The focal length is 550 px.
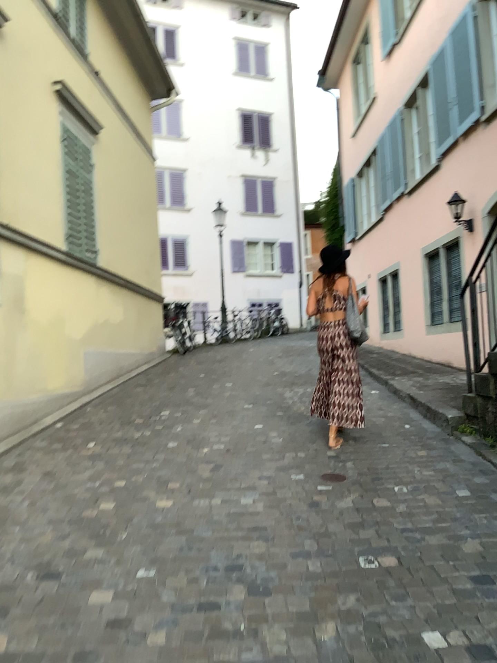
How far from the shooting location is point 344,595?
241cm

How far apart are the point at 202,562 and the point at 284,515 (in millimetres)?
680

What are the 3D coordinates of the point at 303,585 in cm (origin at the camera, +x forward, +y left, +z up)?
(250, -25, -117)

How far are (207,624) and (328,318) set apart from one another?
2.93 meters

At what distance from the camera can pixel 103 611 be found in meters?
2.32

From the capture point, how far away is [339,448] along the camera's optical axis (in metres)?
4.43

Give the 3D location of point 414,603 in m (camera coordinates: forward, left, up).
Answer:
(2.35, -0.71, -1.18)

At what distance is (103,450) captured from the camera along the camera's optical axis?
4484 millimetres

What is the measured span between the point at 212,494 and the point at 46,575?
1.19 metres

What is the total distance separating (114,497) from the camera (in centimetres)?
353

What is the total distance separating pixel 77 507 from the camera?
3387 mm

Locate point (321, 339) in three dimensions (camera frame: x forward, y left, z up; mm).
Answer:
(4773, -633, -129)

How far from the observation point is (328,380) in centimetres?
474

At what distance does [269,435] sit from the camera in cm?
487

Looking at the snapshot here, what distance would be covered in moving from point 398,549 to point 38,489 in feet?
7.69

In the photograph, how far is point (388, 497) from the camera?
3449 mm

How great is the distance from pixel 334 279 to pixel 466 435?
1693 mm
